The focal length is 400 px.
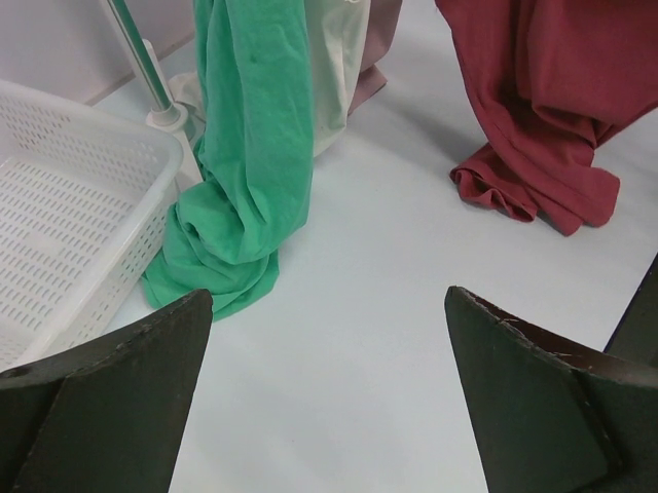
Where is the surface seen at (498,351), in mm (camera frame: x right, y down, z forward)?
(43, 26, 103)

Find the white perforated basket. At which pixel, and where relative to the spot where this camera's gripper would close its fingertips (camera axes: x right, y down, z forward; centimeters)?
(72, 205), offset (-32.1, -7.2, 34.5)

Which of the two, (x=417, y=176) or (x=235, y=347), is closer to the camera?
(x=235, y=347)

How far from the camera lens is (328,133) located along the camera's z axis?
460 millimetres

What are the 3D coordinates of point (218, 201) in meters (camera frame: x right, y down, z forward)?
(-0.116, -0.049, 0.407)

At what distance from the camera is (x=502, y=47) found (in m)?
0.392

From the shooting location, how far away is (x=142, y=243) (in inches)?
15.30

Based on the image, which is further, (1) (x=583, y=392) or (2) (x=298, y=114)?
(2) (x=298, y=114)

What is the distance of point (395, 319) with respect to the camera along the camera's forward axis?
0.410 meters

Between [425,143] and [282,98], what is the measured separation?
0.282 meters

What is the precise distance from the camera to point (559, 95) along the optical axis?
37.1 centimetres

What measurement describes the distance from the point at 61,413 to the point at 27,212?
544mm

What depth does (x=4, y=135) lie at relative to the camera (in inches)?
20.28

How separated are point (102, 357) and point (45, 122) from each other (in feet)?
1.681

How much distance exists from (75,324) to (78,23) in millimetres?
451

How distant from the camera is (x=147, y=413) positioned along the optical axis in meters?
0.098

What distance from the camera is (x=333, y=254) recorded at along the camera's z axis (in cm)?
44.9

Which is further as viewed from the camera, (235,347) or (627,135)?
(627,135)

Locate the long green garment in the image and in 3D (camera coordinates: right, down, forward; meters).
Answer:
[252, 154], at (-0.065, -0.077, 0.326)
